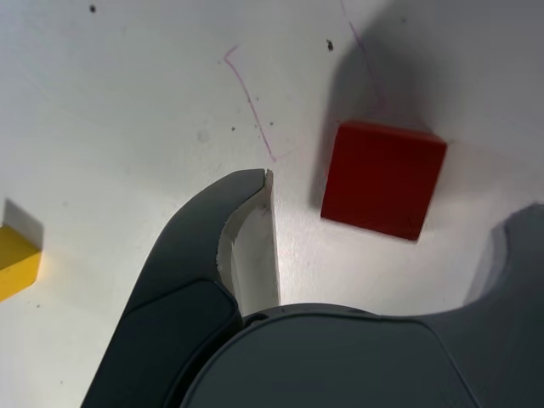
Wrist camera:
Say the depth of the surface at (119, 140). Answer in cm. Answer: 21
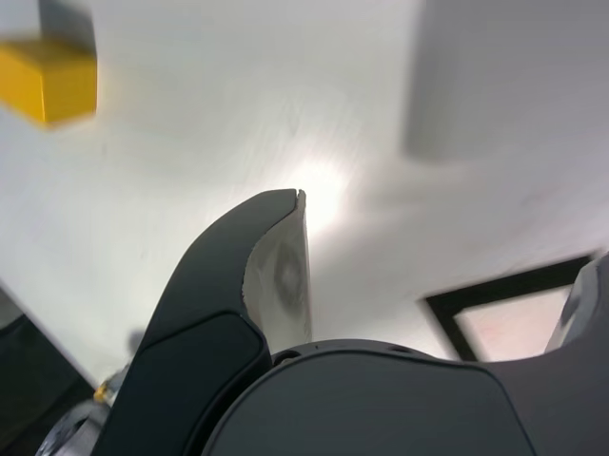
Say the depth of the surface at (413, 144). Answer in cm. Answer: 19
